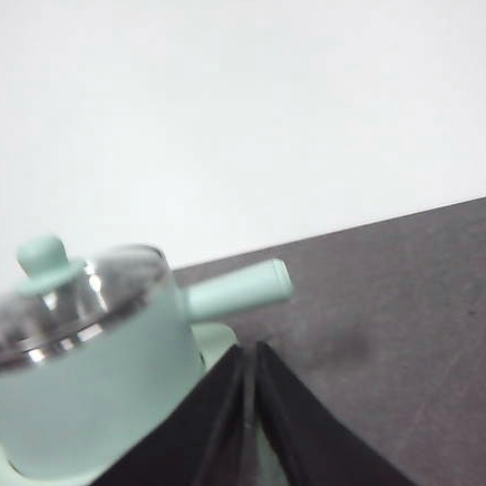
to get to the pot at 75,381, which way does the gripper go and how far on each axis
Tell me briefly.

4 in to the left, 5 in down and 6 in forward, relative to the hand.

